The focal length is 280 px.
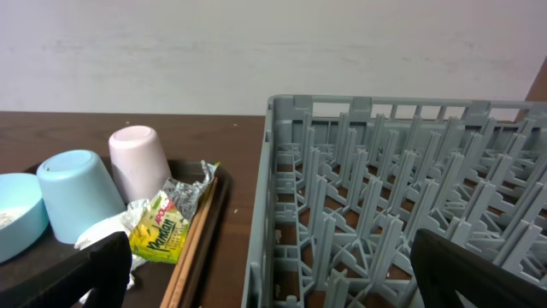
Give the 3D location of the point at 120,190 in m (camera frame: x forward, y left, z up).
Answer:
(0.344, 0.187, -0.047)

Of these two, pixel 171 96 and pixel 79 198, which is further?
pixel 171 96

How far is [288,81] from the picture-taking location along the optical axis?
57.8 cm

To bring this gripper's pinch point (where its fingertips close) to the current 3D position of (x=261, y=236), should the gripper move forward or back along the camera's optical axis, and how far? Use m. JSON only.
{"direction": "forward", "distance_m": 0.094}

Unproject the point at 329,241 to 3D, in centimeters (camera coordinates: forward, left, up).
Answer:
(23.6, -5.0, -7.6)

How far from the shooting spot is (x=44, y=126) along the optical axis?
562 millimetres

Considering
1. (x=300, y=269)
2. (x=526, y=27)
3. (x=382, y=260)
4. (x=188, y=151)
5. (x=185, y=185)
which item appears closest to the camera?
(x=382, y=260)

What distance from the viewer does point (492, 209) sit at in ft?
1.171

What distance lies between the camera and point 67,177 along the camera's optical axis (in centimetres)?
27.1

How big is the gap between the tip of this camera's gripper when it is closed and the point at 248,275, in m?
0.081

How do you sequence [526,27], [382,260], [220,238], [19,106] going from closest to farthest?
[382,260] → [220,238] → [526,27] → [19,106]

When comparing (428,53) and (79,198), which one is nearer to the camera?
(79,198)

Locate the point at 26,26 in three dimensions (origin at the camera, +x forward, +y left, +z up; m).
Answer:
(0.533, 0.474, 0.244)

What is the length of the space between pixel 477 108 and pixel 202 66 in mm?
482

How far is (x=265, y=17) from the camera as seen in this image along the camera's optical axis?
0.519 metres

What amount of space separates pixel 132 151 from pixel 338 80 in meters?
0.420

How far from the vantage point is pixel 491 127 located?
0.401 meters

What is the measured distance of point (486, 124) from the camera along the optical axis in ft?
1.319

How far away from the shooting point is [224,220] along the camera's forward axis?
1.122 ft

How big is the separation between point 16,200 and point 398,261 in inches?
17.54

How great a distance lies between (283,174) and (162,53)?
360mm

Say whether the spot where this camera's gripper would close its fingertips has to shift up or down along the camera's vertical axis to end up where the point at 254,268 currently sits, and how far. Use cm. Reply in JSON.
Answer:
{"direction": "down", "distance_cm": 3.6}

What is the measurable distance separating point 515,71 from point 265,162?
609mm

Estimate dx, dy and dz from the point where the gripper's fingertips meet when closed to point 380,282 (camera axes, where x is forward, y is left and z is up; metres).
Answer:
(0.154, -0.099, -0.082)

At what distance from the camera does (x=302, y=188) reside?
15.41 inches

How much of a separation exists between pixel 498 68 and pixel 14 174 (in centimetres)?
82.7
